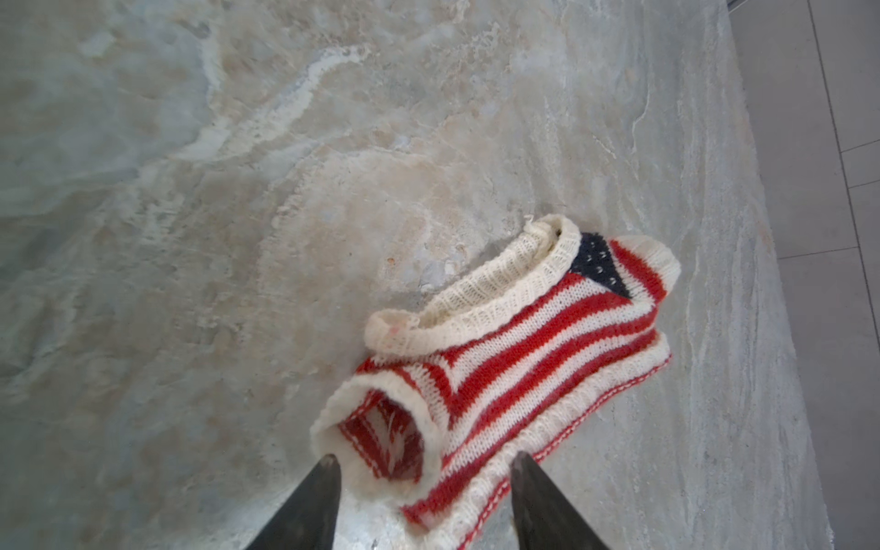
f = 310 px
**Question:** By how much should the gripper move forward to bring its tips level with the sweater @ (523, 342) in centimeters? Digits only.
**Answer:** 6.2

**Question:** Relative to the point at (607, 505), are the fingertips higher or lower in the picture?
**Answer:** higher

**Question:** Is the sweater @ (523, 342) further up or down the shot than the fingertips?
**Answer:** up

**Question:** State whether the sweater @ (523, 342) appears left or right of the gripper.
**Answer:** right

